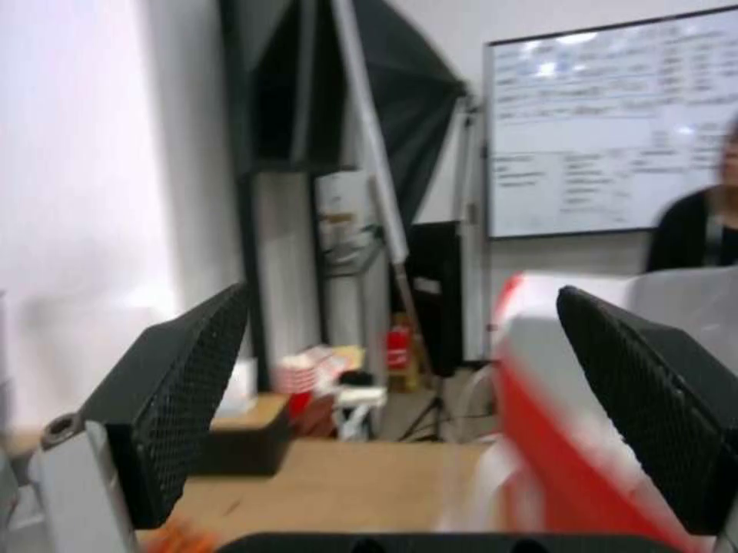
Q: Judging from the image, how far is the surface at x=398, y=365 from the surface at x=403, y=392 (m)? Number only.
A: 0.147
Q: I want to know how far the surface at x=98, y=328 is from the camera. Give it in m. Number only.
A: 0.786
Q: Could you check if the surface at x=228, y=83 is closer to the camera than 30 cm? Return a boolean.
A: False
